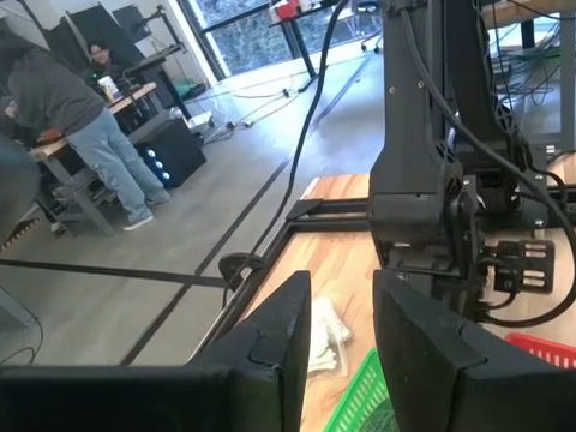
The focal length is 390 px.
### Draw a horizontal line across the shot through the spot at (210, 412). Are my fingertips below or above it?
Above.

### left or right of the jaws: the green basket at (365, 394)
Right.

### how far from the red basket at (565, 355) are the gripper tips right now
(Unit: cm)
33.8 centimeters.

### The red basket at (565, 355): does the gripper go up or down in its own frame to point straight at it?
Down.

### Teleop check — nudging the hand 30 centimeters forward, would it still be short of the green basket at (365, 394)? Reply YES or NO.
NO.

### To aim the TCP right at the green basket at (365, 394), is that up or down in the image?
Down.

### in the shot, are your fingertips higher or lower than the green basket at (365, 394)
Higher.

